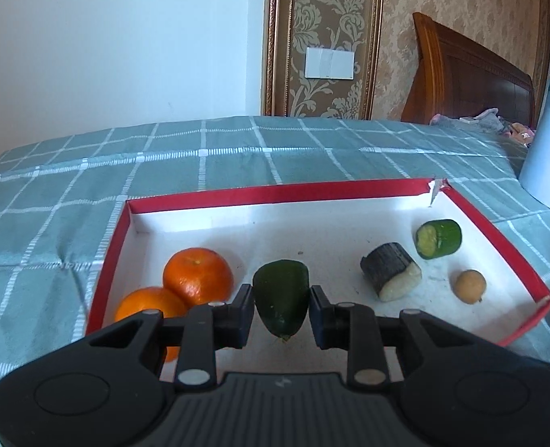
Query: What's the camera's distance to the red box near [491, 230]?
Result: 8.9 in
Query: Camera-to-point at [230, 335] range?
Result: 3.8 in
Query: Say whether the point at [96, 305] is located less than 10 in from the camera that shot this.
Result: yes
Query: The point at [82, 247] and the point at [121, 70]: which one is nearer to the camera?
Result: the point at [82, 247]
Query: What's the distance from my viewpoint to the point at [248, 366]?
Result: 6.2 in
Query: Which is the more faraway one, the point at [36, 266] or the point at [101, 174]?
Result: the point at [101, 174]
